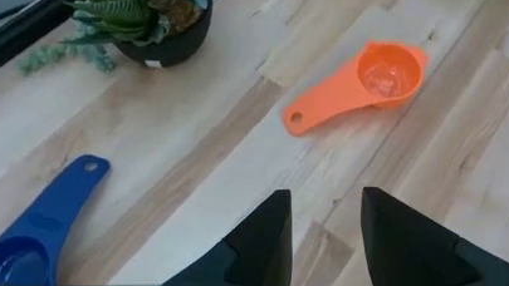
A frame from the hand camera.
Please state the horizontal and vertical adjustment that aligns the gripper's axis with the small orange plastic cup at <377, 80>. 7.3cm right, 2.6cm down
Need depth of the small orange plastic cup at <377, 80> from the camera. Roughly 38.4cm
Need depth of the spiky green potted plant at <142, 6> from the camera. Roughly 31.1cm
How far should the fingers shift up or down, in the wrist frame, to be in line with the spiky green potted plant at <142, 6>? 4.3cm up
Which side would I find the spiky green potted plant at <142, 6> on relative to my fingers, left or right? Left
